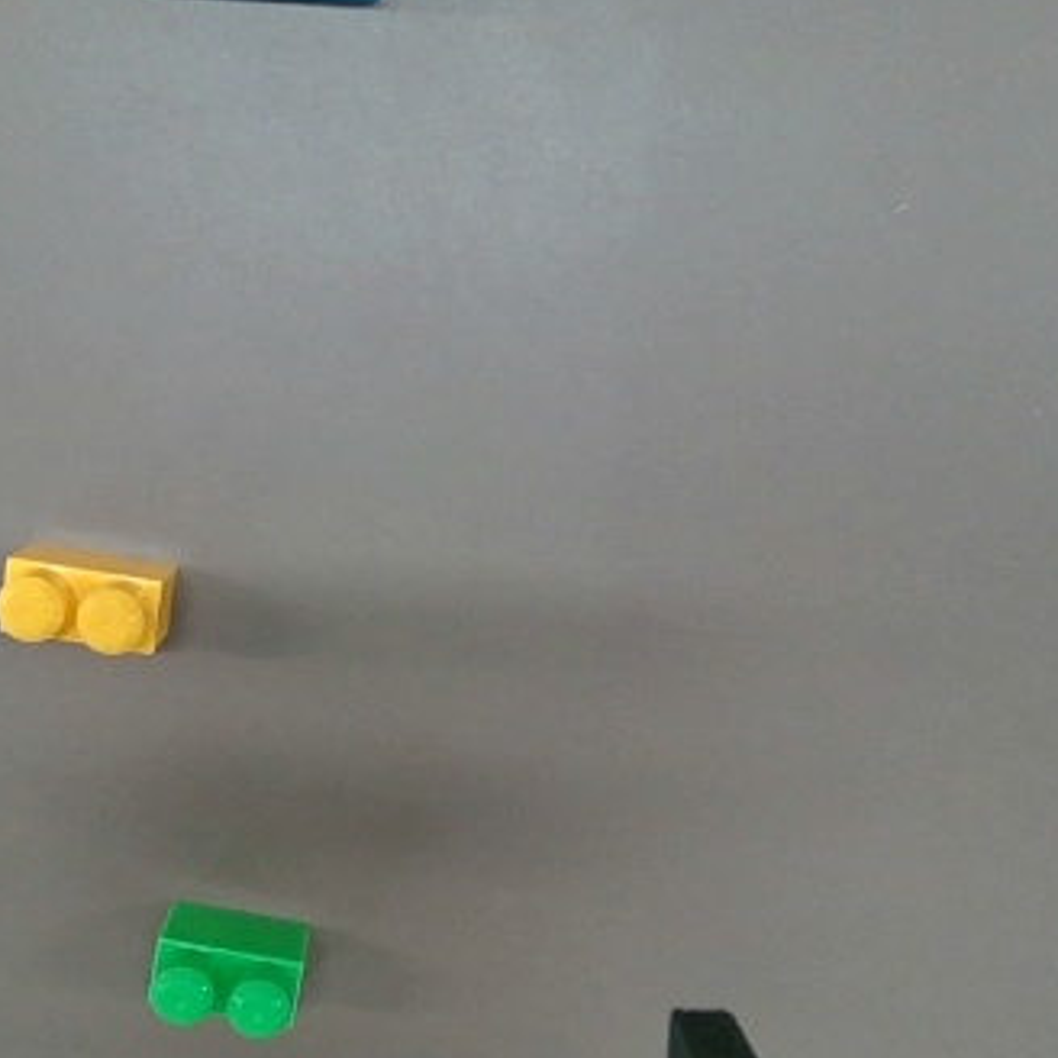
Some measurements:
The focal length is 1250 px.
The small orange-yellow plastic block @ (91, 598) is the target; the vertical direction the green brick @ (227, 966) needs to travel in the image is up.
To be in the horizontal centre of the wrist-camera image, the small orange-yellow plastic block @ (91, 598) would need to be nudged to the right.
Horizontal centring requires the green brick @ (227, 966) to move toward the right.
